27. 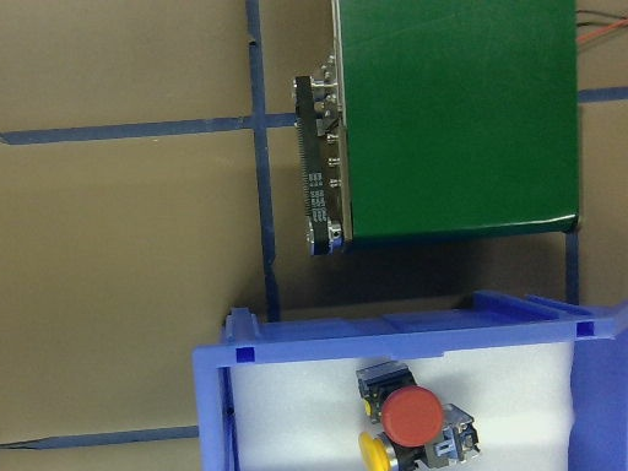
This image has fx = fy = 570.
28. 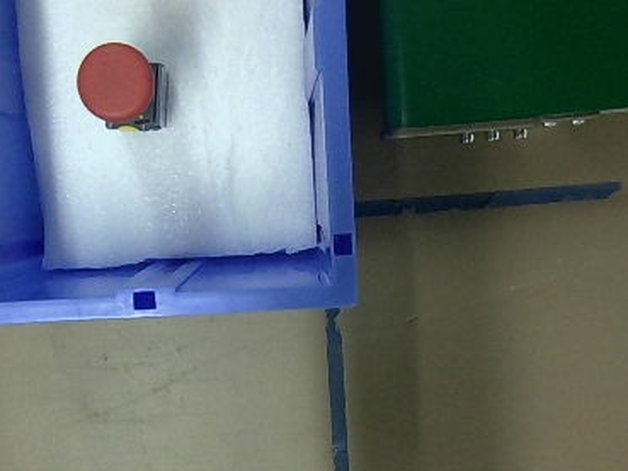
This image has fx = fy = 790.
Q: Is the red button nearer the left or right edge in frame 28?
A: Left.
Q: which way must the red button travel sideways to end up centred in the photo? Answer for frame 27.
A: Left.
